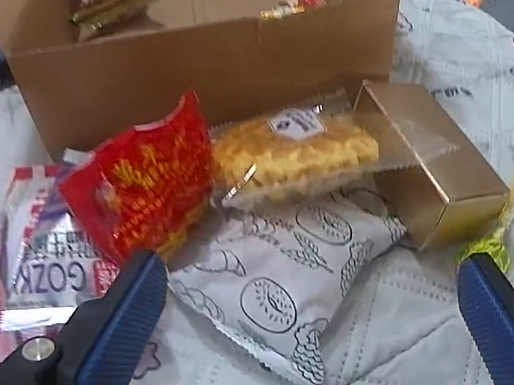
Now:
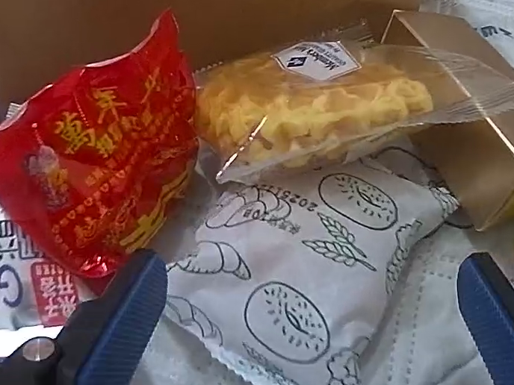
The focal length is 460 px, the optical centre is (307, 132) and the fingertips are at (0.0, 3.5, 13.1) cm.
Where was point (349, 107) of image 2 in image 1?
[314, 159]
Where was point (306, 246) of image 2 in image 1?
[283, 253]
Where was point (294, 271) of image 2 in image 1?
[275, 270]
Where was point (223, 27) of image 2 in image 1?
[232, 95]
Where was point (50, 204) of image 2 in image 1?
[108, 221]
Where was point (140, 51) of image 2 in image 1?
[172, 119]
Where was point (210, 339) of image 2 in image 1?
[216, 318]
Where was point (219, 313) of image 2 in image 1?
[222, 300]
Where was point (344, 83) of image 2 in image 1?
[313, 142]
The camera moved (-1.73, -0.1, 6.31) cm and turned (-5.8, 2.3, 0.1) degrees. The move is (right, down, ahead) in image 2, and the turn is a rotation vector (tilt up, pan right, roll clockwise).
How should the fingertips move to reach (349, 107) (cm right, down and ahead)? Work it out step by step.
In image 1: (314, 159)
Lens distortion: small
Corrected for the turn = (314, 159) rotated by (5.8, -2.3, -0.1) degrees = (296, 112)
Shift in x = 296 − 349 = -53 px
Pixels from centre = 296 − 307 = -11 px
Depth = (focal length × move right − pixels from centre × move ahead) / shift = (460 × (-1.73) − (-11) × 6.31) / (-53) = (-795.8 − (-69.41)) / (-53) = -726.39 / (-53) = 13.7 cm
Right of the camera = (x − centre x) × depth / focal length = (349 − 307) × 13.7 / 460 = 1.3 cm
Down from the camera = (y − centre y) × depth / focal length = (107 − 132) × 13.7 / 460 = -0.7 cm
Offset = (right, down, depth) − fingertips = (1.3, -0.7, 13.7) − (0.0, 3.5, 13.1) = (1.3, -4.2, 0.6) cm
Between the fingers? no
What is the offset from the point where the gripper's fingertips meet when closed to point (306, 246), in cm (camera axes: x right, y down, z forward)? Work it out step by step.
In image 1: (283, 253)
Lens distortion: small
Corrected for the turn = (283, 253) rotated by (5.8, -2.3, -0.1) degrees = (265, 205)
Shift in x = 265 − 306 = -41 px
Pixels from centre = 265 − 307 = -42 px
Depth = (focal length × move right − pixels from centre × move ahead) / shift = (460 × (-1.73) − (-42) × 6.31) / (-41) = (-795.8 − (-265.02)) / (-41) = -530.78 / (-41) = 12.9 cm
Right of the camera = (x − centre x) × depth / focal length = (306 − 307) × 12.9 / 460 = 0.0 cm
Down from the camera = (y − centre y) × depth / focal length = (246 − 132) × 12.9 / 460 = 3.2 cm
Offset = (right, down, depth) − fingertips = (0.0, 3.2, 12.9) − (0.0, 3.5, 13.1) = (0.0, -0.3, -0.2) cm
Between the fingers? yes
